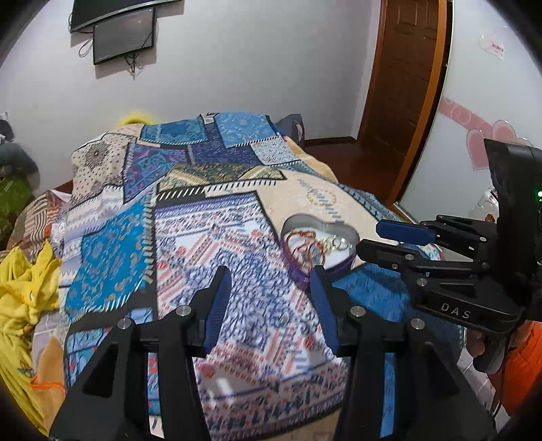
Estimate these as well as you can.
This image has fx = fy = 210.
### Report the depth value at point x=284, y=250. Measure in millimetres.
The depth is 238 mm.

### i need the depth for point x=250, y=69
Measure in millimetres.
That's 1189 mm.

### Give me the range from the camera to point x=267, y=296. Measure in millimetres.
Looks like 223 mm.

### Work out how far point x=267, y=296 is from point x=284, y=250. Measure in millimetres.
About 56 mm, straight-line.

### What distance separates point x=234, y=128 from the camera? Measure in millimetres.
Maybe 703 mm.

### I want to know how far point x=250, y=143 is from the camera. Measure in millimetres.
That's 682 mm.

### Distance, point x=250, y=69 to point x=250, y=143? Measure in millimetres.
The distance is about 941 mm.

